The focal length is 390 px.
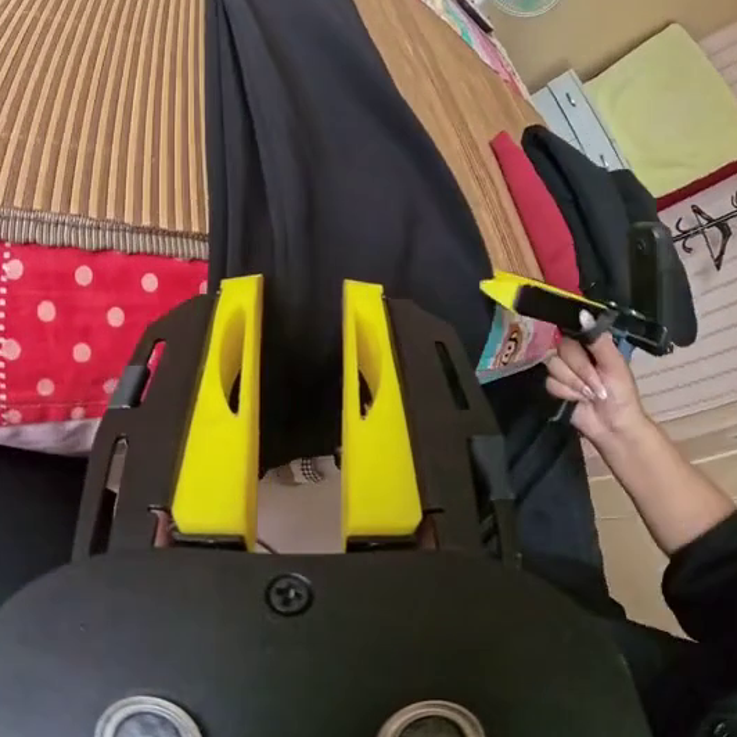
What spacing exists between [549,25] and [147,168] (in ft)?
9.319

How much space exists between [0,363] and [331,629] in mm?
182

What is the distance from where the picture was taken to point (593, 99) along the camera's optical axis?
2166 mm

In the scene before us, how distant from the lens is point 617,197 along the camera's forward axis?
0.760 meters

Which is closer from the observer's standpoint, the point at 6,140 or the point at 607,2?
the point at 6,140

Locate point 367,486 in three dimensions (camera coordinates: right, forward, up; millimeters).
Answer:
(0, 74, -23)

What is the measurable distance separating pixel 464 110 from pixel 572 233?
334 millimetres

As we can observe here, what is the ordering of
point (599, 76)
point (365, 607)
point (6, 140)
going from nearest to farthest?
point (365, 607)
point (6, 140)
point (599, 76)

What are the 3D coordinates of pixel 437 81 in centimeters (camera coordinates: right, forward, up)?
(15.6, 62.7, 55.0)

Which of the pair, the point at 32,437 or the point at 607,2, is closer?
the point at 32,437

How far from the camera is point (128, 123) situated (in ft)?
0.559

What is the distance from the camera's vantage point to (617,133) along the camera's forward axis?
2153mm

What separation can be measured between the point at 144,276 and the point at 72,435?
0.109 meters

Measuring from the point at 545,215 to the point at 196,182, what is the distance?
0.694 metres

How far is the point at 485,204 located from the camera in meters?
0.585

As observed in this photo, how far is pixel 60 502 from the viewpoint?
183 millimetres

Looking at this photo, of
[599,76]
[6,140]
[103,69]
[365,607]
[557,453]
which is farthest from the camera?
[599,76]

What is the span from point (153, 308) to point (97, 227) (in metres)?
0.051

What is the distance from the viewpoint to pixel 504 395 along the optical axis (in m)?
0.691

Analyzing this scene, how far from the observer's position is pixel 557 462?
60.5cm

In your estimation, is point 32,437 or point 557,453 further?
point 557,453

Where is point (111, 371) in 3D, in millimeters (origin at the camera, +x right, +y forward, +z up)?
(-128, 170, -6)

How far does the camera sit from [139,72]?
0.178 meters
